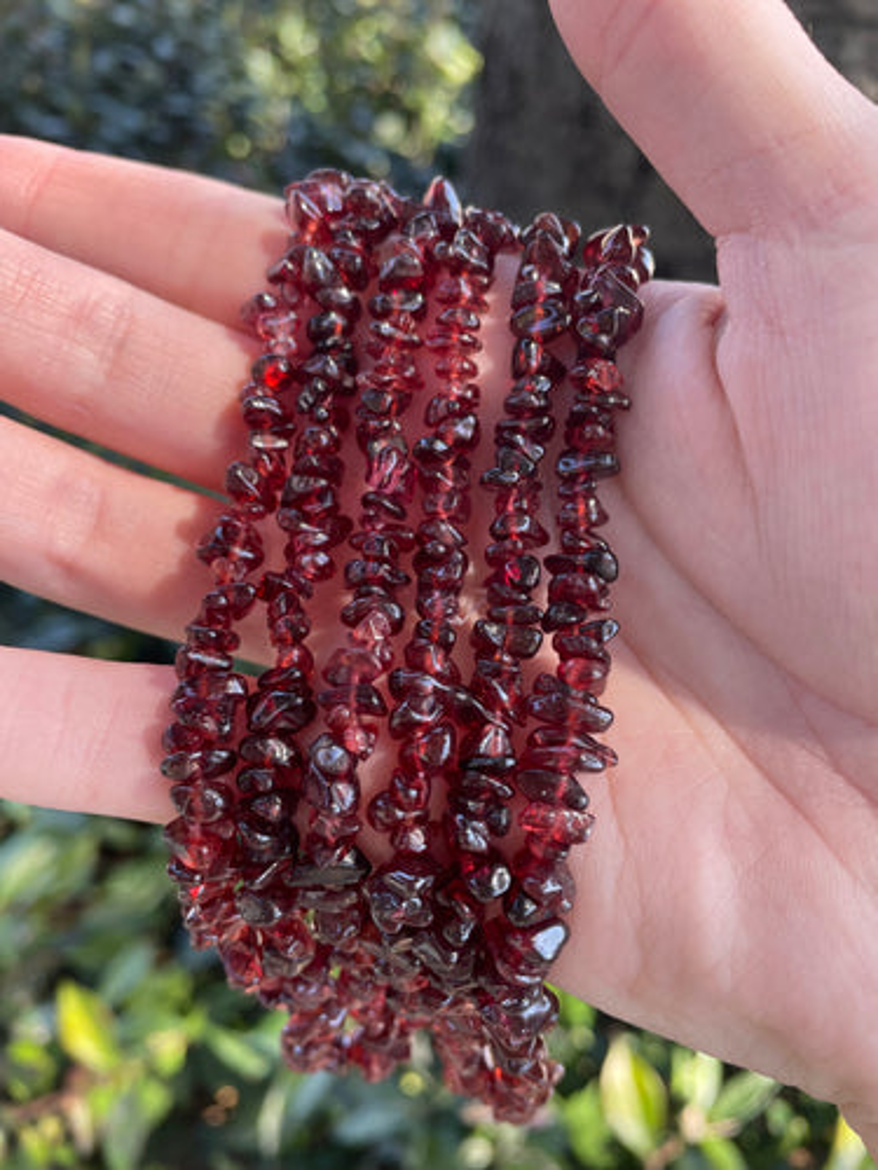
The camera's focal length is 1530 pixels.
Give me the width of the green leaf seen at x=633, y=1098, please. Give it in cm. Around 1.7 centimeters.
